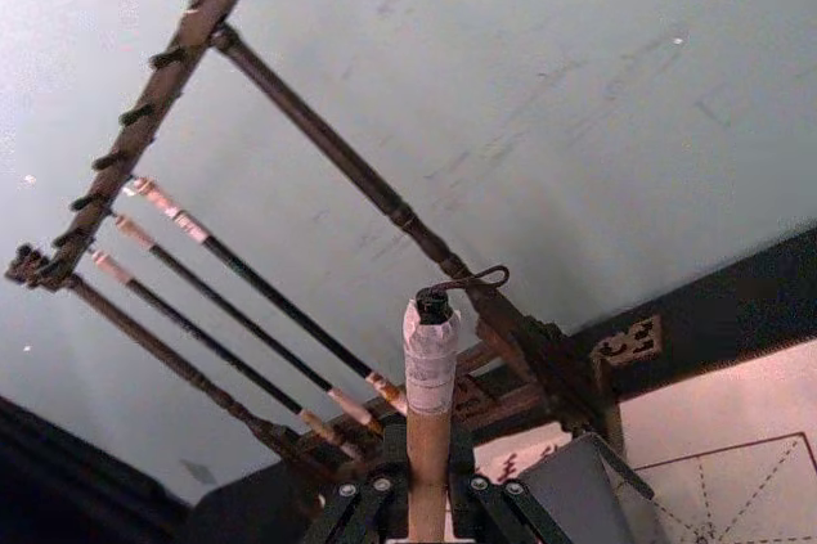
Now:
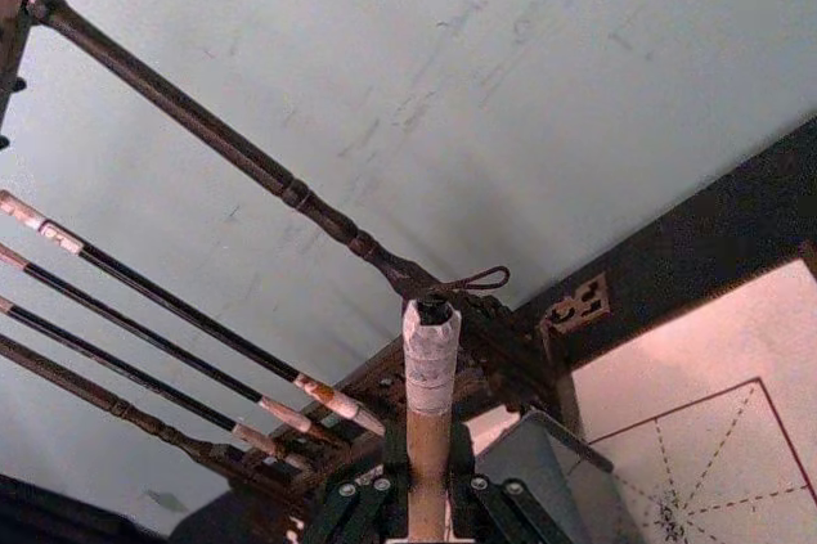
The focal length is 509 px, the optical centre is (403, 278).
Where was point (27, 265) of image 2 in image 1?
[153, 246]
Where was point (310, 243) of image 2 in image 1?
[384, 251]
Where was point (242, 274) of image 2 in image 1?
[315, 272]
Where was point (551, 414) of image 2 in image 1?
[604, 439]
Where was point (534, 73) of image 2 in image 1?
[619, 127]
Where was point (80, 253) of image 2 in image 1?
[203, 242]
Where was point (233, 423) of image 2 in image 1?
[299, 408]
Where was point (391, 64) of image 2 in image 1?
[489, 104]
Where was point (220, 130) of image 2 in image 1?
[348, 154]
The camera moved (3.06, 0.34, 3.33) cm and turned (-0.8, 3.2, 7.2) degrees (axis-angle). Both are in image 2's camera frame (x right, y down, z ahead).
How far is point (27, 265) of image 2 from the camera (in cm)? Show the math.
Match in image 1: (153, 246)
Lens distortion: small
Corrected for the turn = (153, 246) rotated by (0.8, -3.2, -7.2) degrees = (114, 272)
Parallax in x = 114 - 27 = 87 px
Pixels from centre = 114 - 403 = -289 px
Depth = (focal length × move right - pixels from centre × move ahead) / parallax = (509 × 3.06 - (-289) × 3.33) / 87 = (1557.54 - (-962.37)) / 87 = 2519.91 / 87 = 29.0 cm
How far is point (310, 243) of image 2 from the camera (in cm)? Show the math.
Match in image 1: (384, 251)
Lens distortion: small
Corrected for the turn = (384, 251) rotated by (0.8, -3.2, -7.2) degrees = (352, 248)
Parallax in x = 352 - 310 = 42 px
Pixels from centre = 352 - 403 = -51 px
Depth = (focal length × move right - pixels from centre × move ahead) / parallax = (509 × 3.06 - (-51) × 3.33) / 42 = (1557.54 - (-169.83)) / 42 = 1727.37 / 42 = 41.1 cm
